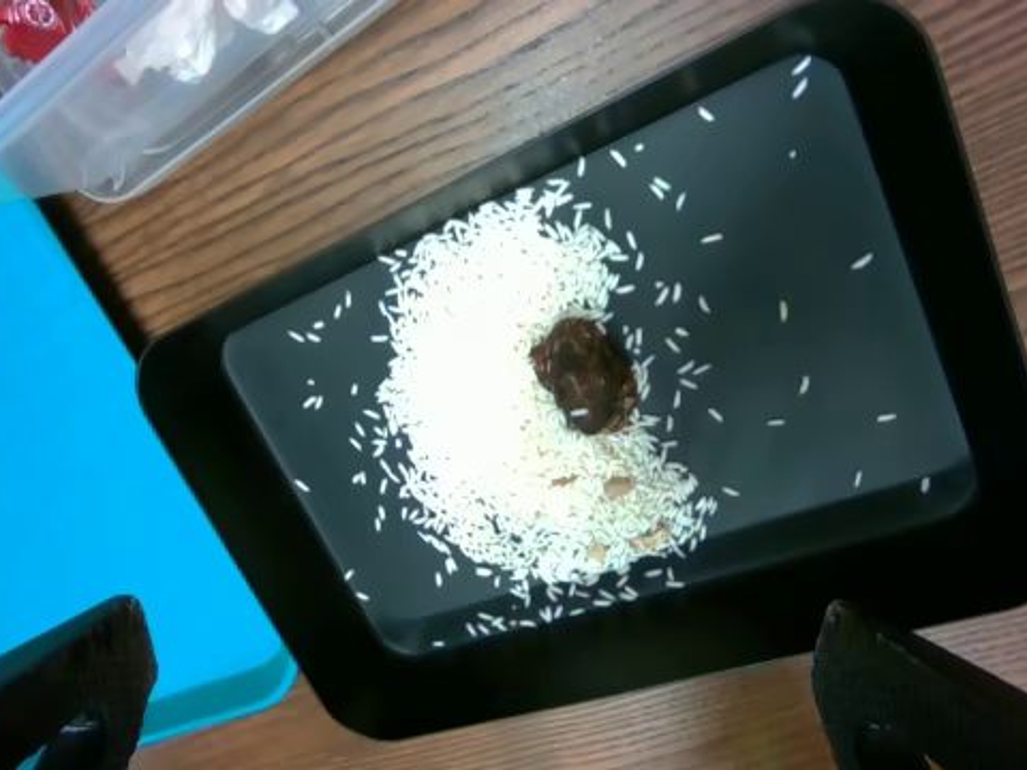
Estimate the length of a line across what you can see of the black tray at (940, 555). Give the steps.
Actual size ≈ 27.0 cm
Opposite edges: (212, 519), (998, 278)
Size in pixels = √((998 - 212)² + (519 - 278)²) = 822 px
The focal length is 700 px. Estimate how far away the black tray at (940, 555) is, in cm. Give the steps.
Distance from the camera = focal length × actual size / size in pixels = 700 × 27.0 / 822 = 23.0 cm
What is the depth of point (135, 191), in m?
0.266
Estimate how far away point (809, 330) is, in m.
0.230
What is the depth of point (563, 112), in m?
0.229
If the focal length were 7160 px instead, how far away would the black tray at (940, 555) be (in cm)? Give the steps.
Distance from the camera = focal length × actual size / size in pixels = 7160 × 27.0 / 822 = 235.2 cm
